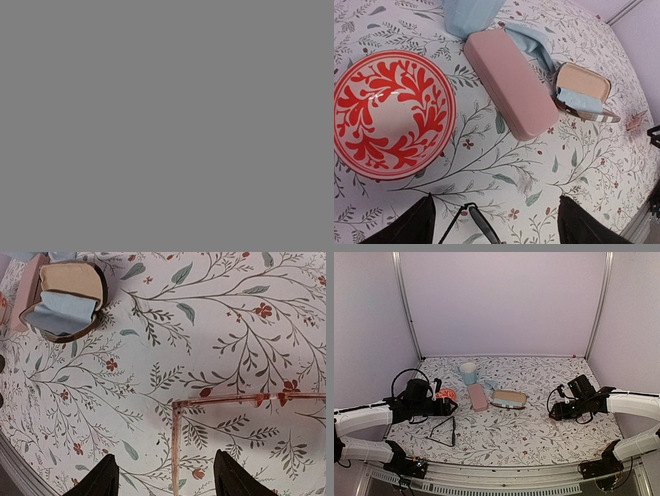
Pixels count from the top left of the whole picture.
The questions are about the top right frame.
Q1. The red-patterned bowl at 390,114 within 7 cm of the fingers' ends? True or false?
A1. False.

